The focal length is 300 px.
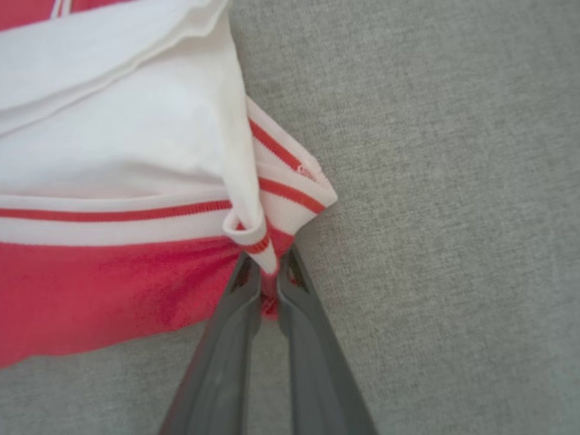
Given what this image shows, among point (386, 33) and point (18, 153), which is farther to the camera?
point (386, 33)

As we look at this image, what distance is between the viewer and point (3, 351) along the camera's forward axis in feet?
0.306

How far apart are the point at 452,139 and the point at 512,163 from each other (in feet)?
0.073

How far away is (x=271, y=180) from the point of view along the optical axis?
94mm

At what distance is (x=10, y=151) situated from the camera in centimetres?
9.3

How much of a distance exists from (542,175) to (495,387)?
74 mm

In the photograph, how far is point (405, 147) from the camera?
0.105m

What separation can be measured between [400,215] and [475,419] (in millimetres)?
73

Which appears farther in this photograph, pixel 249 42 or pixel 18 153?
pixel 249 42

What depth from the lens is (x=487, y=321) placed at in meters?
0.097

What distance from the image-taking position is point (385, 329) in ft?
0.318

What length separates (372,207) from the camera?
102 millimetres

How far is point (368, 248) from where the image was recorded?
0.100 m

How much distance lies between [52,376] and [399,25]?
17.8 centimetres

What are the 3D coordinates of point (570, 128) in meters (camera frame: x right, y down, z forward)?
(0.100, -0.032, 0.107)

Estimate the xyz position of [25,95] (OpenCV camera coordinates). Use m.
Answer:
(-0.086, -0.040, 0.094)

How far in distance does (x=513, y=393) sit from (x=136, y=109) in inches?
6.08

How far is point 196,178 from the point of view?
93 mm

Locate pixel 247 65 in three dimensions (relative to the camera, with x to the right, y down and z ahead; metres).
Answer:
(-0.015, -0.055, 0.111)
